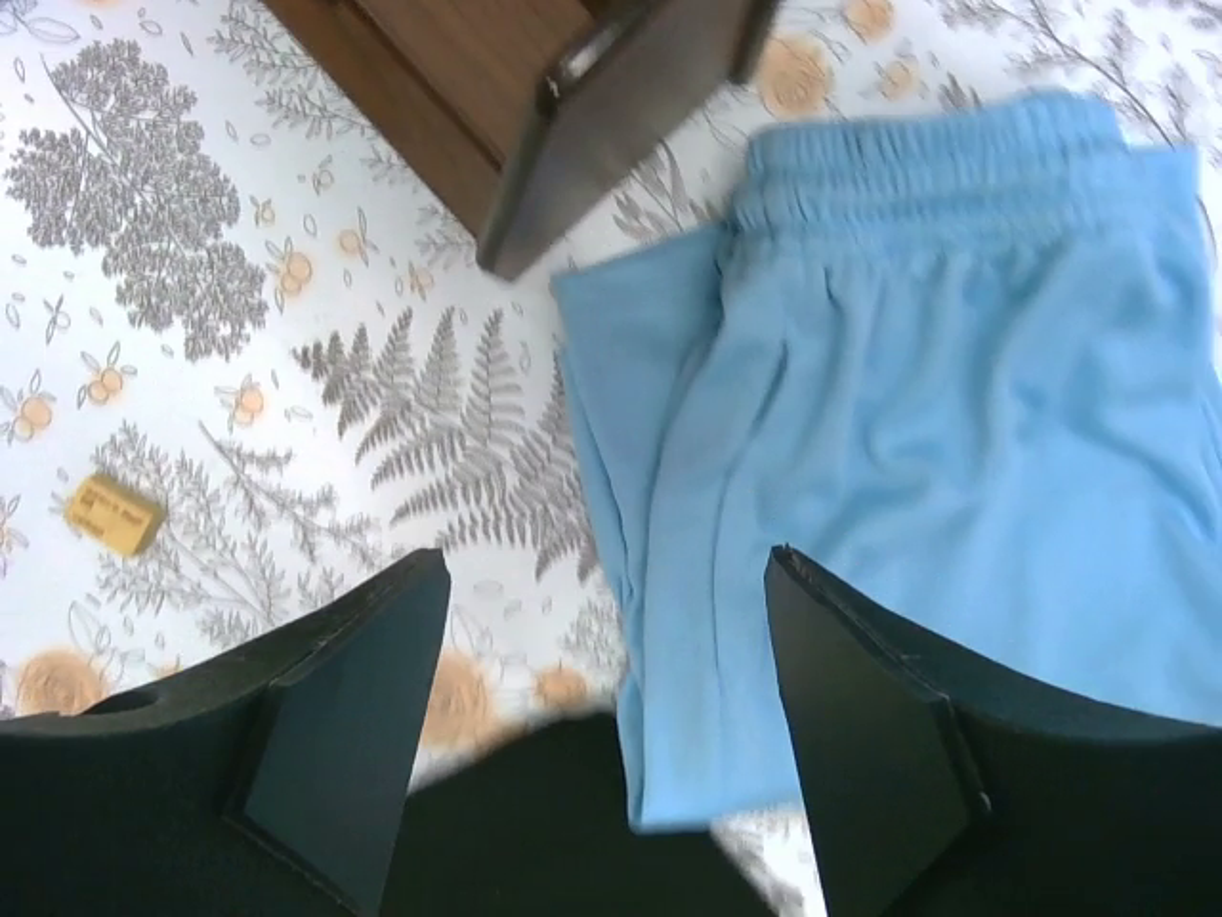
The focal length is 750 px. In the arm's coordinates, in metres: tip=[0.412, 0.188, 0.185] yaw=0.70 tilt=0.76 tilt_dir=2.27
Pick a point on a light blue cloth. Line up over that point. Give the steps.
Light blue cloth: pixel (927, 373)
Going straight down, the gripper lands at: (613, 472)
Gap right in the image ≈ 0.114 m
Gap up in the image ≈ 0.040 m
Image right, in the arm's axes = (cos(yaw), sin(yaw)) = (cos(0.70), sin(0.70)) = (0.765, 0.644)
Image up, in the arm's axes = (-sin(yaw), cos(yaw)) = (-0.644, 0.765)
Move = gap right * image right + gap up * image up = 0.114 * (0.765, 0.644) + 0.040 * (-0.644, 0.765) = (0.061, 0.104) m
Goal = tip + move = (0.412, 0.188) + (0.061, 0.104) = (0.473, 0.292) m
Length of the move = sqrt(0.061^2 + 0.104^2) = 0.121 m
Lined up before the move (within 0.02 m)? 0.121 >= 0.02, so no
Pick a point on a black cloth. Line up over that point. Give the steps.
Black cloth: pixel (524, 835)
Going straight down, the gripper lands at: (613, 472)
Gap right in the image ≈ -0.040 m
Gap up in the image ≈ -0.160 m
Image right, in the arm's axes = (cos(yaw), sin(yaw)) = (cos(0.70), sin(0.70)) = (0.765, 0.644)
Image up, in the arm's axes = (-sin(yaw), cos(yaw)) = (-0.644, 0.765)
Move = gap right * image right + gap up * image up = -0.040 * (0.765, 0.644) + (-0.160) * (-0.644, 0.765) = (0.072, -0.148) m
Goal = tip + move = (0.412, 0.188) + (0.072, -0.148) = (0.484, 0.040) m
Length of the move = sqrt(0.072^2 + (-0.148)^2) = 0.165 m
Lined up before the move (within 0.02 m)? 0.165 >= 0.02, so no
